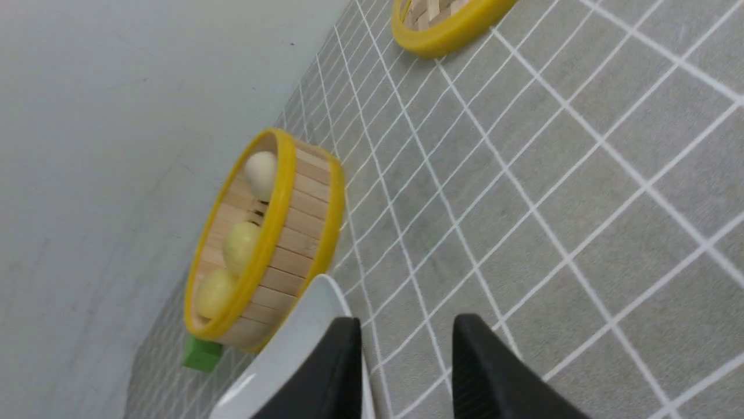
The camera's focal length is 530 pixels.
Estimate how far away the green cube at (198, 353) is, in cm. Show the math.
Physical span ≈ 4.2 cm
Opposite edges: (183, 349), (219, 359)
Apparent span = √((219 - 183)² + (359 - 349)²) = 37 px
Depth = focal length · physical span / apparent span = 530 · 4.2 / 37 = 60.2 cm
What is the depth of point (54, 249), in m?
0.889
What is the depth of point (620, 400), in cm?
20.4
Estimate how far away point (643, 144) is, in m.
0.238
